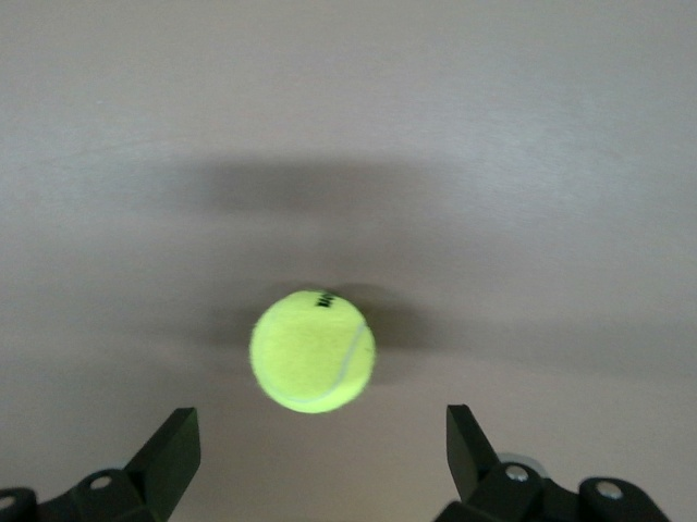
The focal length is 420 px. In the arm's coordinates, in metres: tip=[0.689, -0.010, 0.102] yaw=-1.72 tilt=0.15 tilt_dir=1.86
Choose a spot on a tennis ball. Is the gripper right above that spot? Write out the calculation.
Tennis ball: at (313, 343)
Where the gripper would land: (344, 358)
Gap right in the image ≈ -0.015 m
Gap up in the image ≈ 0.009 m
Image right, in the arm's axes = (cos(yaw), sin(yaw)) = (cos(-1.72), sin(-1.72)) = (-0.149, -0.989)
Image up, in the arm's axes = (-sin(yaw), cos(yaw)) = (0.989, -0.149)
Move = gap right · image right + gap up · image up = -0.015 · (-0.149, -0.989) + 0.009 · (0.989, -0.149) = (0.011, 0.013) m
New position = tip + move = (0.689, -0.010) + (0.011, 0.013) = (0.700, 0.003) m
Distance to move = √(0.011² + 0.013²) = 0.017 m
Lined up (within 0.02 m)? 0.017 < 0.02, so yes
